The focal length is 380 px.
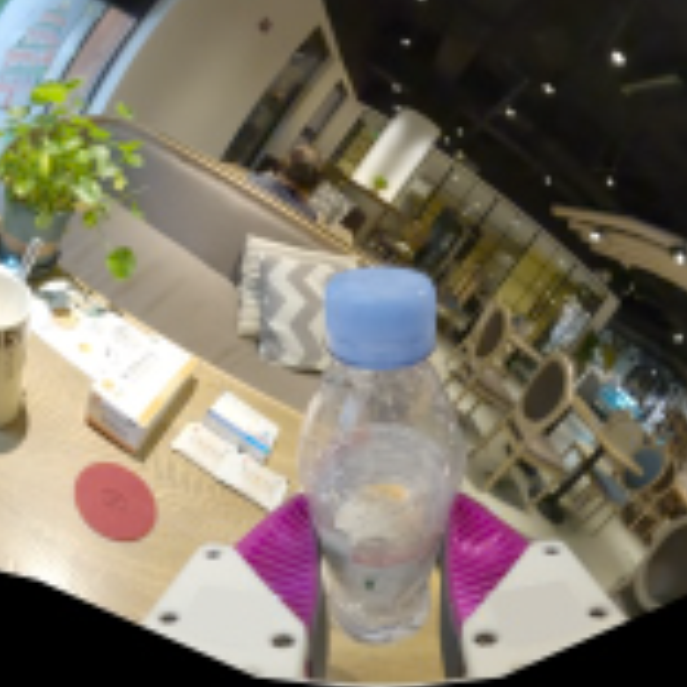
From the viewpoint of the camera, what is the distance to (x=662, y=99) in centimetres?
153.8

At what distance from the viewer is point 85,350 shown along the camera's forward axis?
1.410ft

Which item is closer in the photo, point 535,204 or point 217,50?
point 217,50

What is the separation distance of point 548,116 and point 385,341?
448.9 cm

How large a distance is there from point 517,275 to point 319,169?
538.7 centimetres

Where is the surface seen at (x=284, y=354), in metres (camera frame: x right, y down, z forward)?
(-0.181, 0.033, 1.158)

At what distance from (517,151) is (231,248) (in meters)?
4.621

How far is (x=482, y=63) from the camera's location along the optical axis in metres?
3.082

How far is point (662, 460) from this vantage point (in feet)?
7.616

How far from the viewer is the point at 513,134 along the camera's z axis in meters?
4.152

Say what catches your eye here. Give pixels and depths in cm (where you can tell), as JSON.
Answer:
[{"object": "clear plastic water bottle", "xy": [376, 469]}, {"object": "red round coaster", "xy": [112, 504], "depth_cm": 29.6}, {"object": "potted green plant", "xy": [63, 160]}, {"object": "light blue cap", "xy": [380, 314], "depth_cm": 8.4}, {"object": "patterned cushion", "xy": [292, 292], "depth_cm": 121.1}, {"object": "wooden table", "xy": [19, 504]}]

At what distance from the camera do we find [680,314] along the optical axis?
14.202ft

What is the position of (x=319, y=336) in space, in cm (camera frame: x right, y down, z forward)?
(-7.7, -2.1, 120.4)

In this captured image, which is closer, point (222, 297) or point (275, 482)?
point (275, 482)

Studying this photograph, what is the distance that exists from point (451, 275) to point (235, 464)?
6.166m

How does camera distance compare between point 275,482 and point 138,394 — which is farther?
point 275,482

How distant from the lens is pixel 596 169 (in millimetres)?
3386

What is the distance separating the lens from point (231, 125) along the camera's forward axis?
2.862 m
